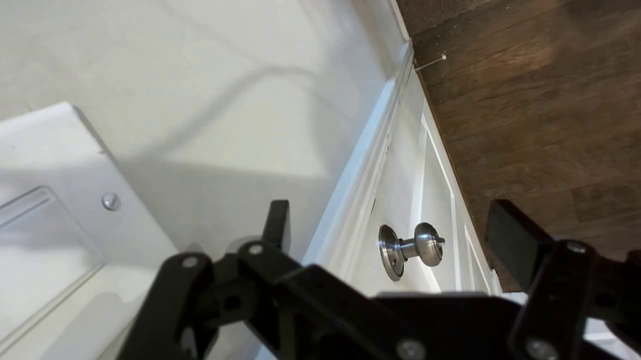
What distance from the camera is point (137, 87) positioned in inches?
6.88

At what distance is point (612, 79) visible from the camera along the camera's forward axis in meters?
1.149

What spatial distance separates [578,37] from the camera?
112.0 centimetres

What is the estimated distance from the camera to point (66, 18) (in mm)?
153

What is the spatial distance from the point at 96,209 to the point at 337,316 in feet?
0.336

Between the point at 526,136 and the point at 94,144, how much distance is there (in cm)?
142.2

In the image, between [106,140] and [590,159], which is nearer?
[106,140]

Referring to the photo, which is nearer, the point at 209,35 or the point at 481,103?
the point at 209,35

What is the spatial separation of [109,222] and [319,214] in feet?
0.603

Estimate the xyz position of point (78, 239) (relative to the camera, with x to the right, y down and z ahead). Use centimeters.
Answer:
(-8.3, 2.0, 12.5)

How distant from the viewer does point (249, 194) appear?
228 millimetres

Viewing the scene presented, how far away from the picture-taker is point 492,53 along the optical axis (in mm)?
1204

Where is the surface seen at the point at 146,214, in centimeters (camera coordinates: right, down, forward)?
(-7.3, 1.4, 15.2)

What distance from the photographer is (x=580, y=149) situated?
50.17 inches

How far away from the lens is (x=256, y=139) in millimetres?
252

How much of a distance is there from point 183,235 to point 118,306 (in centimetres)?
4.7

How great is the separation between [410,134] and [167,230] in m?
0.712

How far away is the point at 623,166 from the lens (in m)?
1.262

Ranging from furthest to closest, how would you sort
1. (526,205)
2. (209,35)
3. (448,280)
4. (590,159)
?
1. (526,205)
2. (590,159)
3. (448,280)
4. (209,35)

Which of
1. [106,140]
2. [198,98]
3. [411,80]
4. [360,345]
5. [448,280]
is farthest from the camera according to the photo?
[411,80]

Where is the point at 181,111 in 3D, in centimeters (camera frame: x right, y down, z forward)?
(-7.6, -3.7, 19.6)

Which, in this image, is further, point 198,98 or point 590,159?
point 590,159

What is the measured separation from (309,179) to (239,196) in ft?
0.320
